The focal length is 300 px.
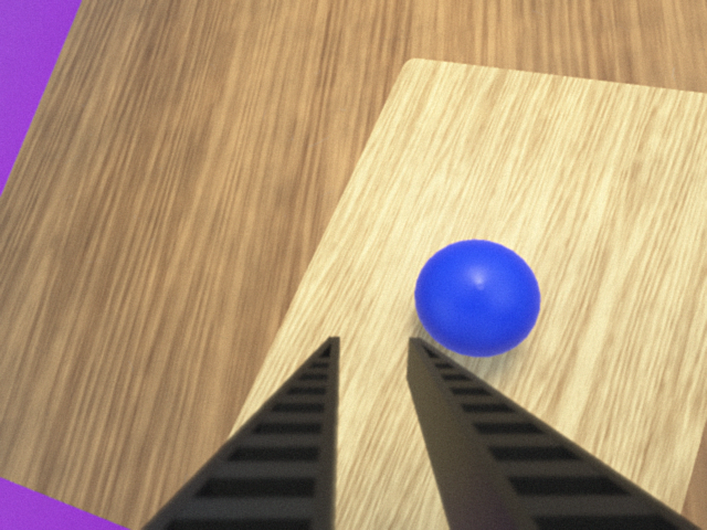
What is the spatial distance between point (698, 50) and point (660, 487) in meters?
0.265

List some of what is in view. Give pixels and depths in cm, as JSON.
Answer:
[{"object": "ball", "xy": [477, 298], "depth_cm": 13.7}]

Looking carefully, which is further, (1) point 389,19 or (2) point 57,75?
(2) point 57,75

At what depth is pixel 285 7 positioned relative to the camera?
1.038 ft

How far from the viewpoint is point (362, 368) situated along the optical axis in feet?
0.669

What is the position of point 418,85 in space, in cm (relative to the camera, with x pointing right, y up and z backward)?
(5.3, 14.7, -24.8)

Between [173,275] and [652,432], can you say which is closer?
[652,432]

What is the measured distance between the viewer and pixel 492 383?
0.596ft

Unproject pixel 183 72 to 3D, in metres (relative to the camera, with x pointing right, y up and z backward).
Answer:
(-0.186, 0.212, -0.334)

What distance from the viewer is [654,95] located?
198 millimetres

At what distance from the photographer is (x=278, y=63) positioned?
298 millimetres

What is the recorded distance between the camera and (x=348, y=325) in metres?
0.214

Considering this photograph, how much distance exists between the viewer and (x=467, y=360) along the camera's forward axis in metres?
0.188

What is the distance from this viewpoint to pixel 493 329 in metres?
0.138

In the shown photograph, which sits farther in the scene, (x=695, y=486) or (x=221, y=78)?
(x=221, y=78)

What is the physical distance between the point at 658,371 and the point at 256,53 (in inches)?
15.99

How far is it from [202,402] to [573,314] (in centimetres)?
26.0

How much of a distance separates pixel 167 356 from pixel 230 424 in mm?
80
